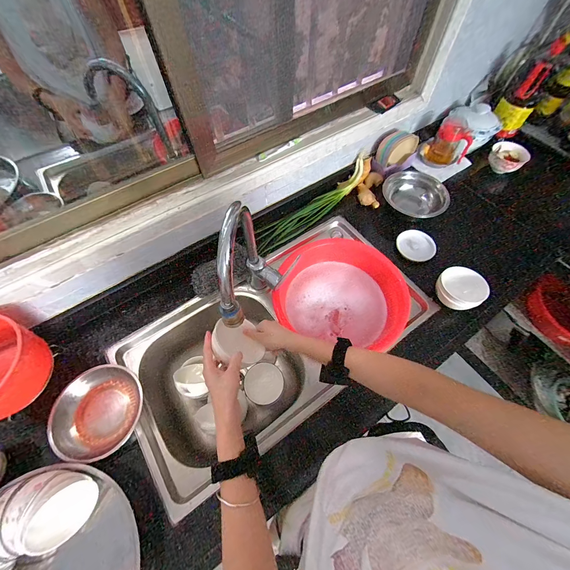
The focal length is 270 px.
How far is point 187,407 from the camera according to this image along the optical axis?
2.454ft

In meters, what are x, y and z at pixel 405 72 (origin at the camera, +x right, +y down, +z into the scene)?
(0.371, -0.656, 0.834)

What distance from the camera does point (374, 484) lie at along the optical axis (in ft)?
1.21

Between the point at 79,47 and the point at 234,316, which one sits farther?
the point at 79,47

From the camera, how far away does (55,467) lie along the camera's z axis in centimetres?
49.6

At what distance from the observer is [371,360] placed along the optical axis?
0.41m

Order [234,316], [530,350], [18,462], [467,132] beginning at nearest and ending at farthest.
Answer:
[234,316]
[18,462]
[467,132]
[530,350]

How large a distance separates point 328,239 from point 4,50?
1174mm

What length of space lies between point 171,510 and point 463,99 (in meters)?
1.51

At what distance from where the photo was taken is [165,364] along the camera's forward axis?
27.71 inches

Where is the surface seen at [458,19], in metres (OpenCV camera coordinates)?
(0.456, -0.701, 0.712)

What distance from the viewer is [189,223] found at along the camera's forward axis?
689mm

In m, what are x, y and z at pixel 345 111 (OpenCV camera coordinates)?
(0.173, -0.498, 0.775)

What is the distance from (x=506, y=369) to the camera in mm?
1265

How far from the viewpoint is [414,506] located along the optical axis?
0.906 feet

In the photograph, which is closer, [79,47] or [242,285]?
[242,285]

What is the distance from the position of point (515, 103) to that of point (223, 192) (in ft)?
3.56

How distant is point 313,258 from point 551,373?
1.25m

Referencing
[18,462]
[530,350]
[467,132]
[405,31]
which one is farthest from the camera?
[530,350]

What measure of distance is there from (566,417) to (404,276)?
45.65 inches

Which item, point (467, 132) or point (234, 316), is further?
point (467, 132)

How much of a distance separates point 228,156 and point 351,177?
1.343 ft

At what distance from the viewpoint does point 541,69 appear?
83.0cm
